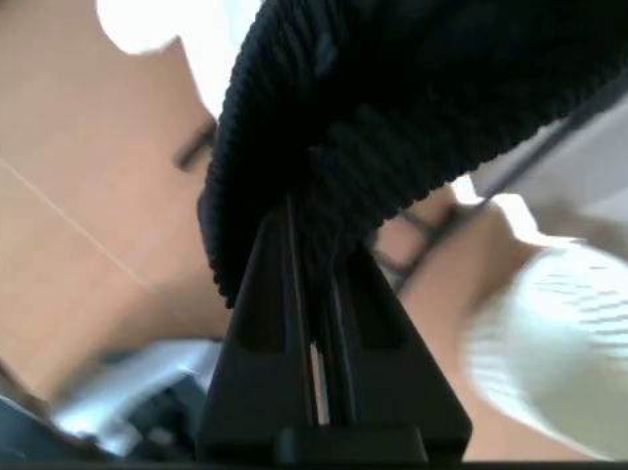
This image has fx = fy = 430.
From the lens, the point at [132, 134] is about 4 ft away.
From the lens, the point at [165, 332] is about 4 ft away.
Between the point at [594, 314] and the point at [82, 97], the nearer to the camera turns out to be the point at [594, 314].
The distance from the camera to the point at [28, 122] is 4 ft.
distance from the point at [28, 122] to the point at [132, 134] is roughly 1 ft
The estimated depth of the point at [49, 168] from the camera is 4 ft.
